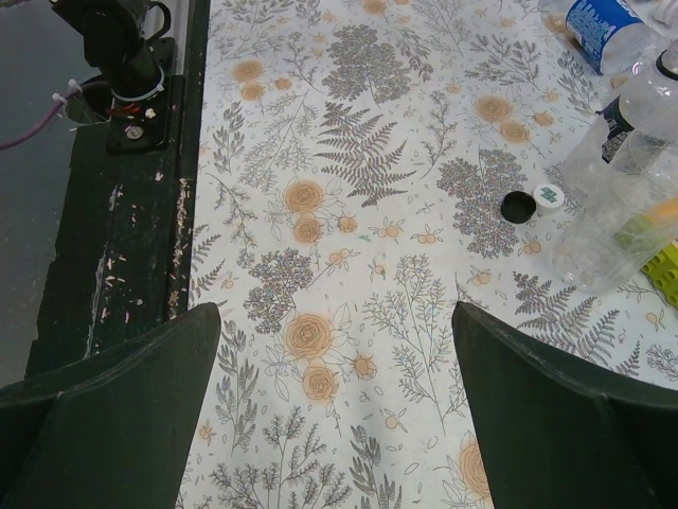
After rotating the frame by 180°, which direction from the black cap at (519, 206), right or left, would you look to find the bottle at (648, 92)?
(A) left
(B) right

A

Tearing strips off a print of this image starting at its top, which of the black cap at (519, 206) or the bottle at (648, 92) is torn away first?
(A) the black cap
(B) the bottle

B

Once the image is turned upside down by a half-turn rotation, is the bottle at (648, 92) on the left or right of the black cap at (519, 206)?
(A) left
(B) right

A

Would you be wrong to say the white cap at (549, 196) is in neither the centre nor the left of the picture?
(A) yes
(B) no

B

